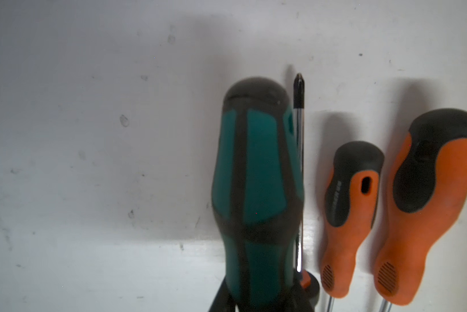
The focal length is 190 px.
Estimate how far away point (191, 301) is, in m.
0.122
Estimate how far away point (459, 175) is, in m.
0.083
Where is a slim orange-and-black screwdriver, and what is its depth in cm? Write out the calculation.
Location: (431, 170)
Edges: (397, 304), (447, 108)
Size in pixels = √((447 - 397)² + (304 - 108)²) = 202 px
Real size ≈ 10.0 cm
Distance = focal length · real size / size in pixels = 190 · 10.0 / 202 = 9.4 cm
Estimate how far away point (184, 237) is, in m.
0.113
